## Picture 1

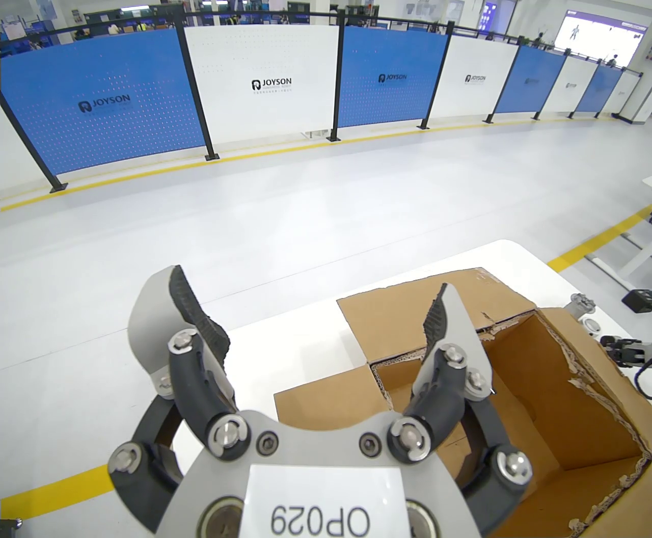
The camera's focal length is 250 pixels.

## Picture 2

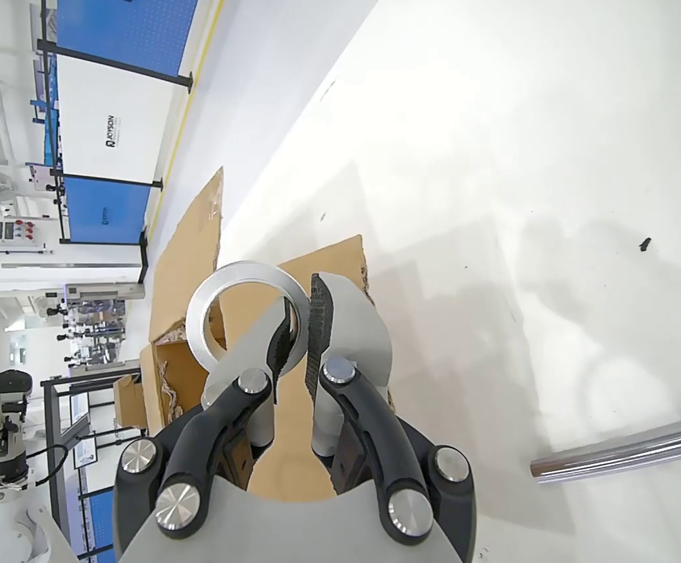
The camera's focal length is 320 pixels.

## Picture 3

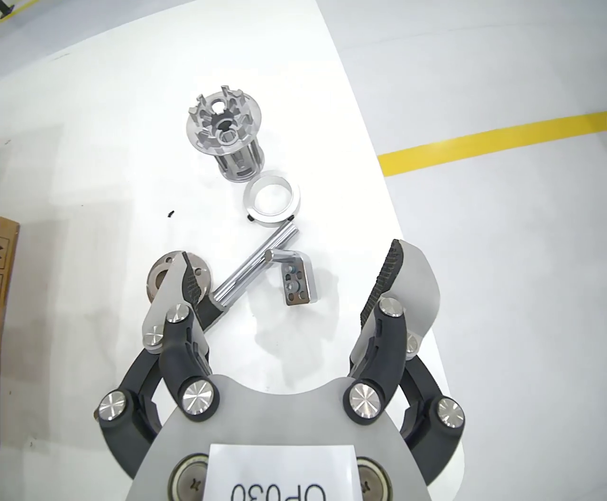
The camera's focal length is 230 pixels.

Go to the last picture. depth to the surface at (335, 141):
0.7 feet
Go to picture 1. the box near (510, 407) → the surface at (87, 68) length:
9.7 feet
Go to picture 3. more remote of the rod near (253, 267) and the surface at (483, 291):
The surface at (483, 291)
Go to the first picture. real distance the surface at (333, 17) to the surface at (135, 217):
8.3 feet
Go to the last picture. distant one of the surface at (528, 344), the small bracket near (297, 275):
The surface at (528, 344)
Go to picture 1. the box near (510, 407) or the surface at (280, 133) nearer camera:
The box near (510, 407)
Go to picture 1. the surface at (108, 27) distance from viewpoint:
5.1 feet
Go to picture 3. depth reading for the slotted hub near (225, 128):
0.6 feet
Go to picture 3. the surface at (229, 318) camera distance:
0.6 feet
